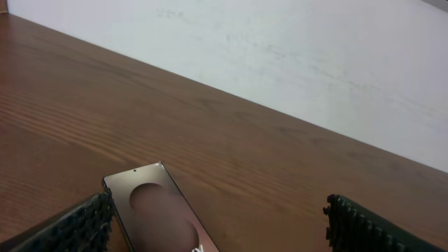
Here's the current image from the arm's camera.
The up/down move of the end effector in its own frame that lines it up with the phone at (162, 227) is 5.3 inches down.
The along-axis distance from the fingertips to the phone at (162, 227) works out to 3.9 inches.
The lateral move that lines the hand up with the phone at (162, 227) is 2.7 inches left.
